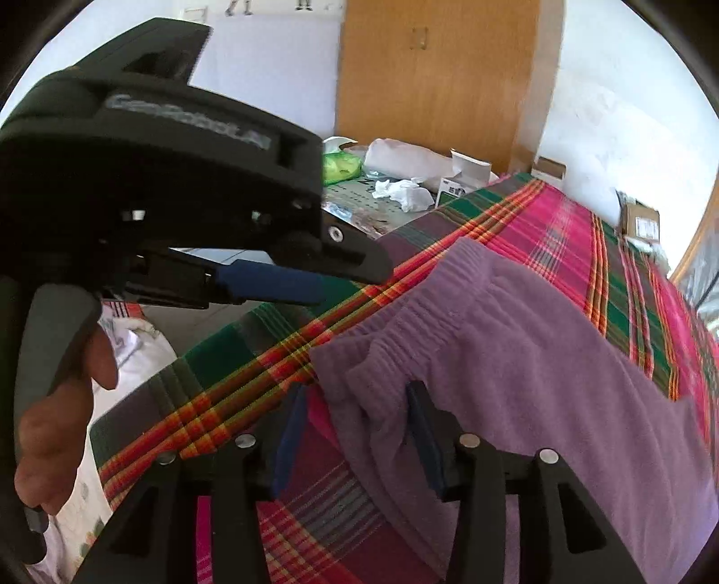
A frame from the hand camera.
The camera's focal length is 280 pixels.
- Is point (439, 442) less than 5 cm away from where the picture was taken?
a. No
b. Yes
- a
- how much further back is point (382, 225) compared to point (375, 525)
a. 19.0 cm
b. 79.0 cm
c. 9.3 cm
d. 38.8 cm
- d
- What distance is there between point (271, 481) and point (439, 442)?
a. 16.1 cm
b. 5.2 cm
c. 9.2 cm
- b
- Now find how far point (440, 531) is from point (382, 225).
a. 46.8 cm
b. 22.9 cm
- a
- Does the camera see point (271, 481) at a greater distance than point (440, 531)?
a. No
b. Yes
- a
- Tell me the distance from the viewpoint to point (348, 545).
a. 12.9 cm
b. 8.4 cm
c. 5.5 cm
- b
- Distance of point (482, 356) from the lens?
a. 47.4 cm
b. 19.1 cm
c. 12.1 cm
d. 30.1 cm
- c
